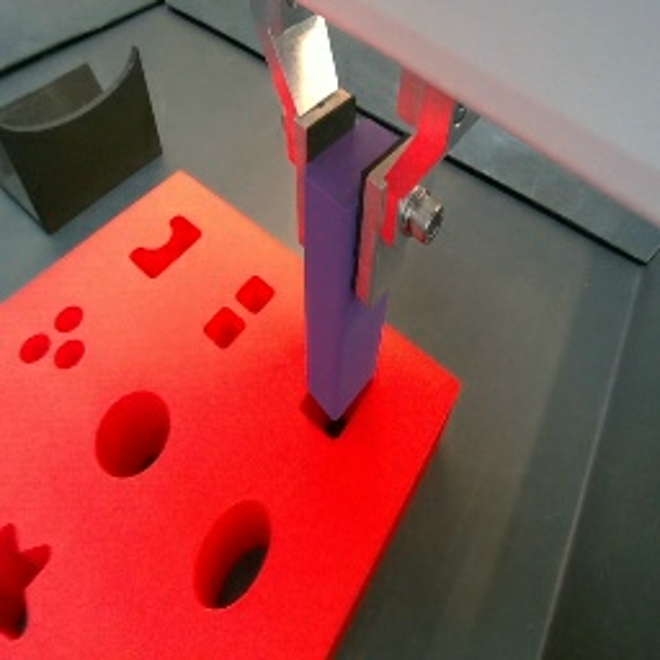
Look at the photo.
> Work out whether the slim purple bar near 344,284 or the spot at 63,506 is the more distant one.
spot at 63,506
